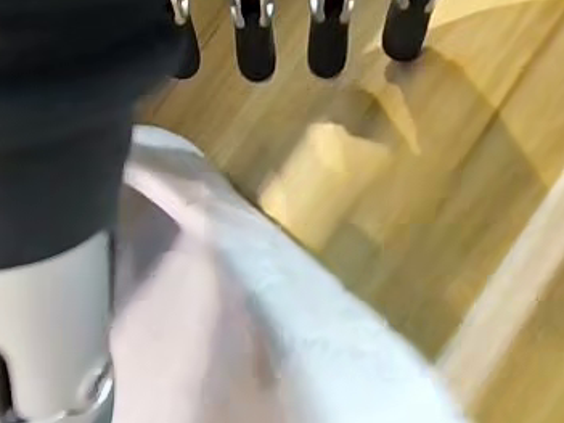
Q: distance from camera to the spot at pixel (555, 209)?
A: 11.4 cm.
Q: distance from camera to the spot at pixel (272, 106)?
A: 18.8 cm.
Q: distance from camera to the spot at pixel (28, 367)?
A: 6.7 cm.
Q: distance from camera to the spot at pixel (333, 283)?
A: 10.4 cm.
